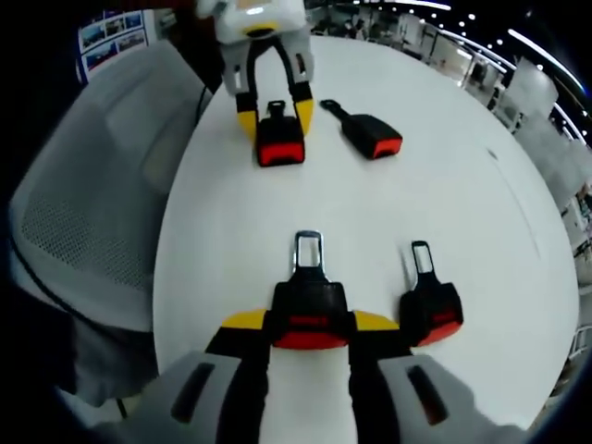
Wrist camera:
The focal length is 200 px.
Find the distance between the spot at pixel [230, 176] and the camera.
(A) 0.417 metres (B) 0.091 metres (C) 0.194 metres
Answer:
C
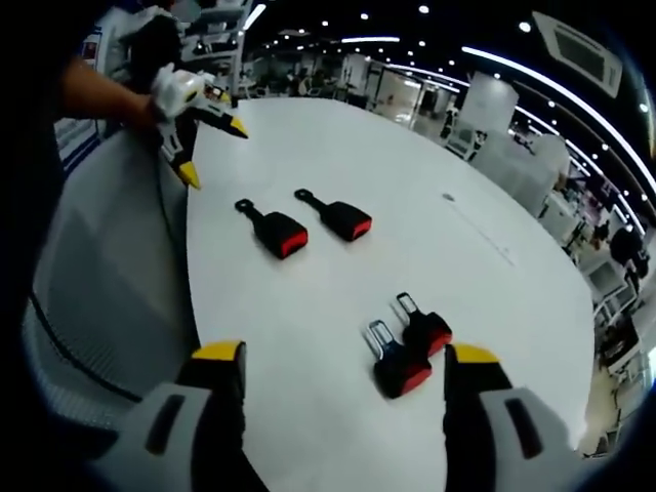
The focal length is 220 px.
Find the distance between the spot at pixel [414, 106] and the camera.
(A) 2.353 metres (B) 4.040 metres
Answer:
B
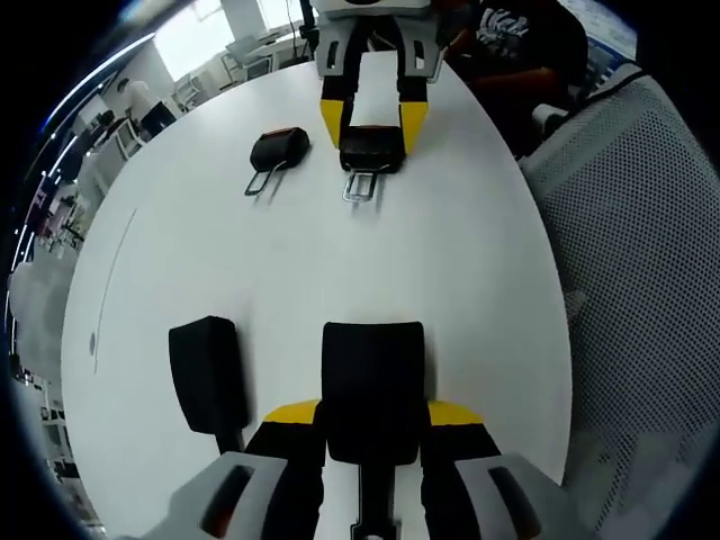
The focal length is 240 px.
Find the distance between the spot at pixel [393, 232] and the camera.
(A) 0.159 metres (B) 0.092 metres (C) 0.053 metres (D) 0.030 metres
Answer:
A
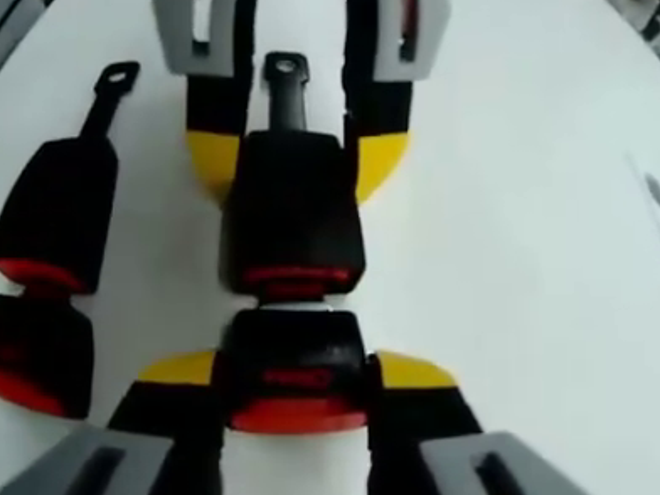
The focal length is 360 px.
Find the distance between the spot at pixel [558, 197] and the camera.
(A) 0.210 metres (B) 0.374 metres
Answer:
A
